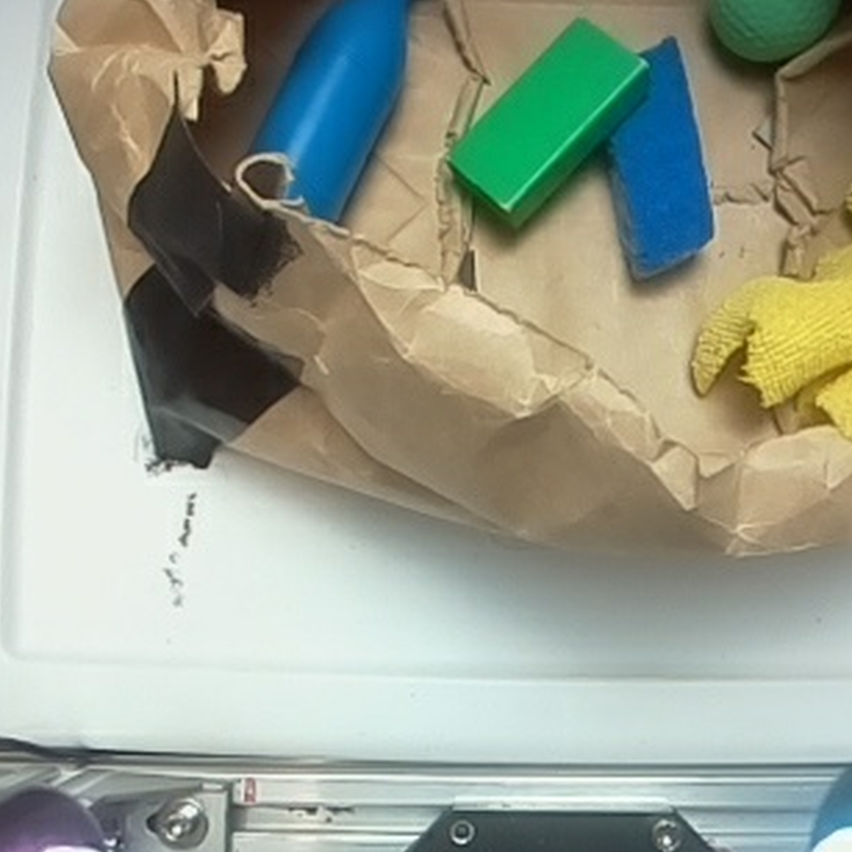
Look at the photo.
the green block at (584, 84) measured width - 32 millimetres
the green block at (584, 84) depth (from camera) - 283 millimetres
